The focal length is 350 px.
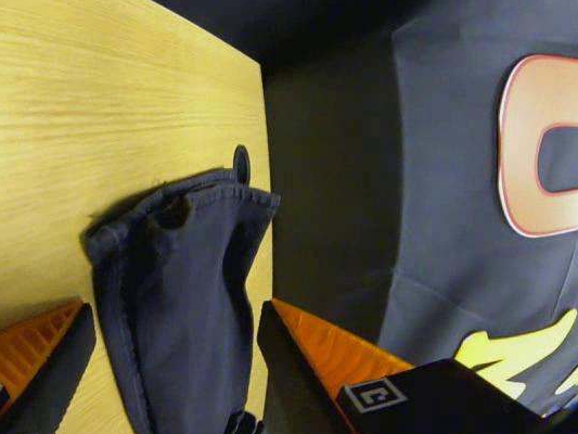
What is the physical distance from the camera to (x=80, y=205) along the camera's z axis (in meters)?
0.131

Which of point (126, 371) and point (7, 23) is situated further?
point (126, 371)

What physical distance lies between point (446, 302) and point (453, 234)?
123 mm

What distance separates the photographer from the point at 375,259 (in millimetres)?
488

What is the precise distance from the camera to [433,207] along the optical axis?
17.61 inches

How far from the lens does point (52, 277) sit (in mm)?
116

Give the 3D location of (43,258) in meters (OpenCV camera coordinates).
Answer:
(-0.094, 0.022, 0.111)

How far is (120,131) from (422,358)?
1.941 ft

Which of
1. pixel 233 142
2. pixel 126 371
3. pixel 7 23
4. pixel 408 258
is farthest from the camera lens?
pixel 408 258

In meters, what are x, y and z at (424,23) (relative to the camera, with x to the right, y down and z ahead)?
(0.196, -0.261, 0.359)

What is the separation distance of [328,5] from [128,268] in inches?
17.09

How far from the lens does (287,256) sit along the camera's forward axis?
1.750ft

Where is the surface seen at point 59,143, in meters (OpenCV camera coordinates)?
(-0.091, -0.032, 0.114)

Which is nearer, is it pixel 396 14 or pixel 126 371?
pixel 126 371

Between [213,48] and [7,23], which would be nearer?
[7,23]

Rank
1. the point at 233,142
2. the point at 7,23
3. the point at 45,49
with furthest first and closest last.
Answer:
the point at 233,142
the point at 45,49
the point at 7,23

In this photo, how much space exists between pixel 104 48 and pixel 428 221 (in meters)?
0.441

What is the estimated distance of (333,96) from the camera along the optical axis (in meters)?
0.429

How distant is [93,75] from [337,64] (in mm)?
355

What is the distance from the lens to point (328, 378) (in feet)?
0.316

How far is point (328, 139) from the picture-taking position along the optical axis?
452mm

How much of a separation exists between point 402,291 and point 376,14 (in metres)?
0.429

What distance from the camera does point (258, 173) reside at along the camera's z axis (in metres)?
0.441
